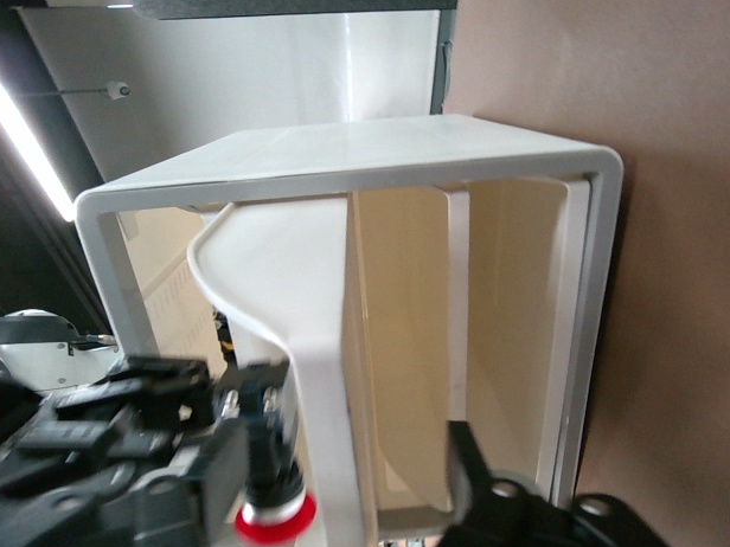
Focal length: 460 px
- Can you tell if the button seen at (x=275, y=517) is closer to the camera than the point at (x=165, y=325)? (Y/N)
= Y
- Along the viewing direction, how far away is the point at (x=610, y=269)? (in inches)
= 10.7
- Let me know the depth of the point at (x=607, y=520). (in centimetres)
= 9.6
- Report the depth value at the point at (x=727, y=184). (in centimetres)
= 18.3
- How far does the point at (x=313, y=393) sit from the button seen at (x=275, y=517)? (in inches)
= 3.7
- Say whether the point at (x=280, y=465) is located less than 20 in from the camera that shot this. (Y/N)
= Y
